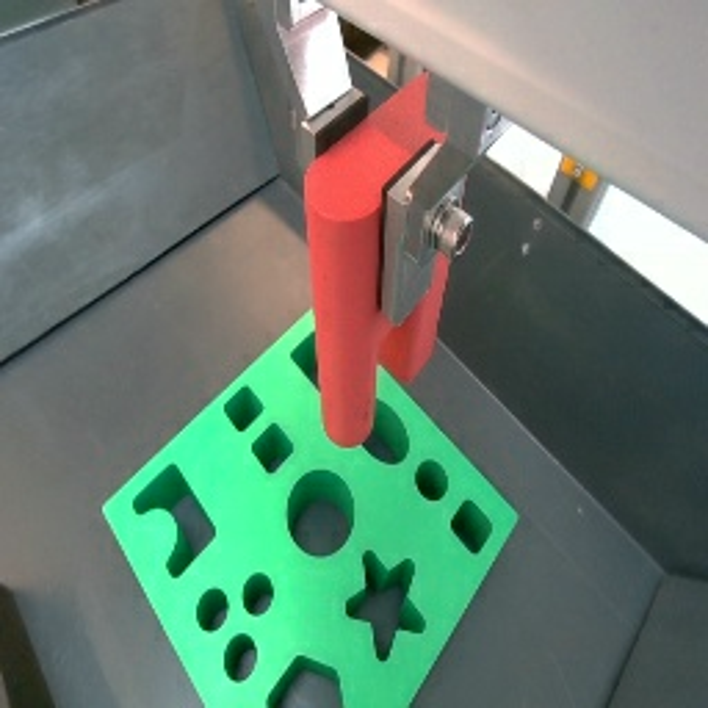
### In this picture, how far from the camera is pixel (371, 557)?
A. 57 centimeters
B. 170 centimeters
C. 33 centimeters
D. 98 centimeters
C. 33 centimeters

### How far do you reckon pixel (37, 579) is from the red block @ (352, 291)?
A. 25 centimeters
B. 37 centimeters
B. 37 centimeters

### Tell me the distance from the viewpoint to the red block @ (352, 291).
A. 6 centimeters
B. 26 centimeters
C. 54 centimeters
D. 13 centimeters
D. 13 centimeters

### If I'm looking through this camera, how far away is pixel (244, 73)?
A. 53 centimeters
B. 35 centimeters
A. 53 centimeters

### Depth estimate for pixel (153, 584), please.
A. 30 centimeters
B. 18 centimeters
A. 30 centimeters

